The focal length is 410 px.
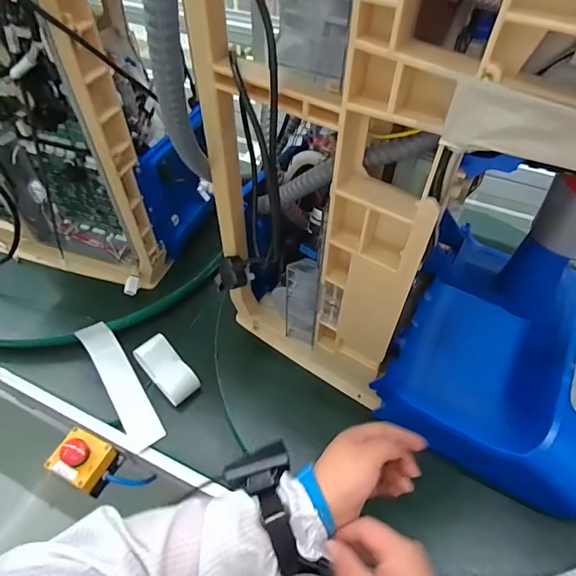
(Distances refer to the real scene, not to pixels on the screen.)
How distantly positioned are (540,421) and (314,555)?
333 mm

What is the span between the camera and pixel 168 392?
647 millimetres

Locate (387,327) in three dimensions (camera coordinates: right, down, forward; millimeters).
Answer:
(121, 48, 493)

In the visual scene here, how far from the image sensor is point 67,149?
61.7 cm

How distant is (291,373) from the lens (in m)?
0.852

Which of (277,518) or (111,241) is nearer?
(277,518)

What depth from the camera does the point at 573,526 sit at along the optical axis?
1.682 ft

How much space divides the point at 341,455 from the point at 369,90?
1.138 feet

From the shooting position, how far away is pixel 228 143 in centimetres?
46.7

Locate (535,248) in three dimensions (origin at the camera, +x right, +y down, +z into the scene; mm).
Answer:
(300, -48, 491)

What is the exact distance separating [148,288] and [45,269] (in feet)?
0.719

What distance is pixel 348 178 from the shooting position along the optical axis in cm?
41.0

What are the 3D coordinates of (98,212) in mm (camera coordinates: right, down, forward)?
(-331, -131, 708)

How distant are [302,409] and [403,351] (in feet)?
1.074

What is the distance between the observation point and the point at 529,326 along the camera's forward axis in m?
0.641

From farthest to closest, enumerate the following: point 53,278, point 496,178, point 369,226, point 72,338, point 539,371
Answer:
point 496,178
point 53,278
point 72,338
point 539,371
point 369,226

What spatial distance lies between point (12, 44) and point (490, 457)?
30.76 inches

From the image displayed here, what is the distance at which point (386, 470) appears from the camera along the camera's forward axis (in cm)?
45.9

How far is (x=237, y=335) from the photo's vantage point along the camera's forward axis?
31.10 inches

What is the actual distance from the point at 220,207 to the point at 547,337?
1.695ft

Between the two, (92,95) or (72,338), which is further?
(72,338)

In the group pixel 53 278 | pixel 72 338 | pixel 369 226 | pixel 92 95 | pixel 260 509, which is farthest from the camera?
pixel 53 278
